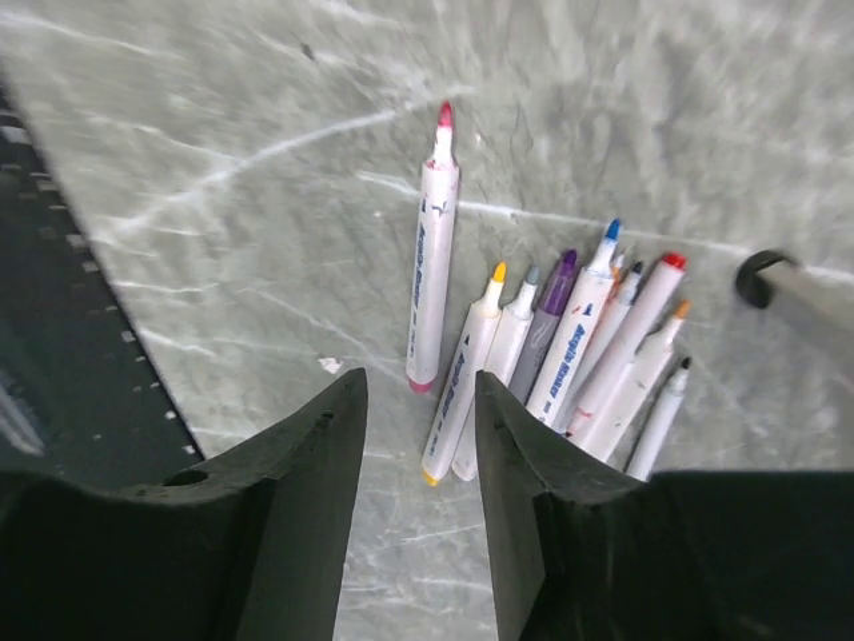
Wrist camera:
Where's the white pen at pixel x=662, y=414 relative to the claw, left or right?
right
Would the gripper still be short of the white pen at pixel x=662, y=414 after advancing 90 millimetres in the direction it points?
no
